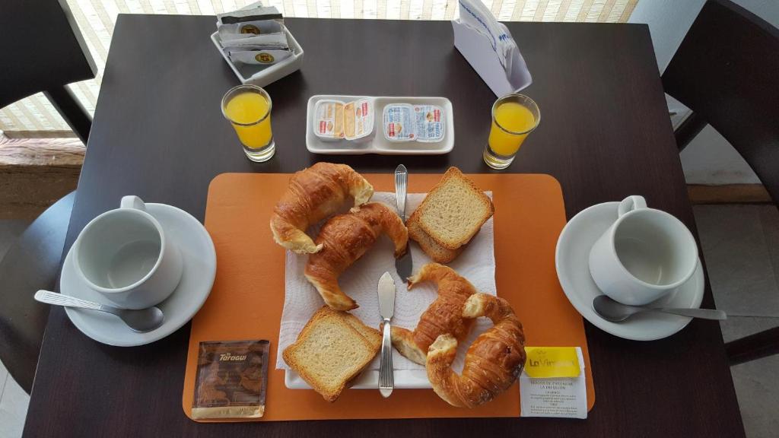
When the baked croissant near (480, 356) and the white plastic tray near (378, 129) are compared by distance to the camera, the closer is the baked croissant.
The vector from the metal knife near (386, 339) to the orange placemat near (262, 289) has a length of 15.5 cm.
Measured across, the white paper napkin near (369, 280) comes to 23.5 cm.
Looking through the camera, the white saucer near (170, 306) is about 70.5 cm away.
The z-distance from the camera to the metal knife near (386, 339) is 68.6 cm.
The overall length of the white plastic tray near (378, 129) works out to 18.0 cm.
